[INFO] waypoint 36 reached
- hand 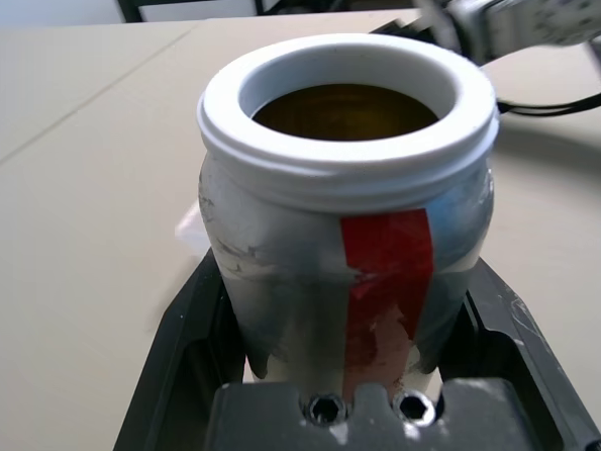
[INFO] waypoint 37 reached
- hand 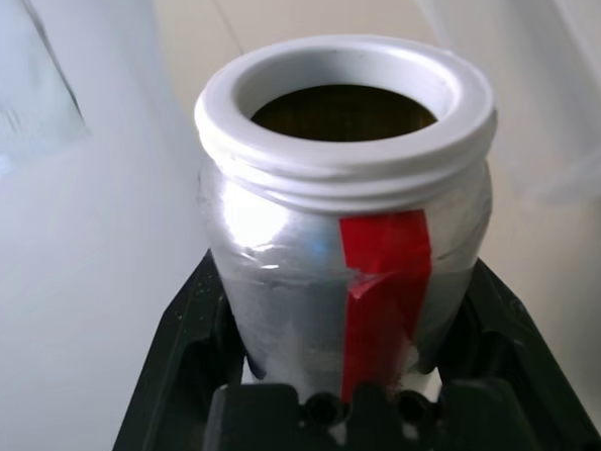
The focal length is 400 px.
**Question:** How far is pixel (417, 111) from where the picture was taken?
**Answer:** Approximately 80 mm

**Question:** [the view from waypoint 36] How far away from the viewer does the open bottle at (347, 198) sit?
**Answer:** Approximately 60 mm

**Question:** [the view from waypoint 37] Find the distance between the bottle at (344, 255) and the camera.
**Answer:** Approximately 59 mm

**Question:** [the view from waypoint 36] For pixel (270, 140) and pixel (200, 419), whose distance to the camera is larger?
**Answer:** Pixel (200, 419)

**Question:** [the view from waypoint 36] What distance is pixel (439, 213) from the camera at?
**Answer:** Approximately 65 mm

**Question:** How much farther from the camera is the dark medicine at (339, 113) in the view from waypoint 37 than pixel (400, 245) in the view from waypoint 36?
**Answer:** 22 mm

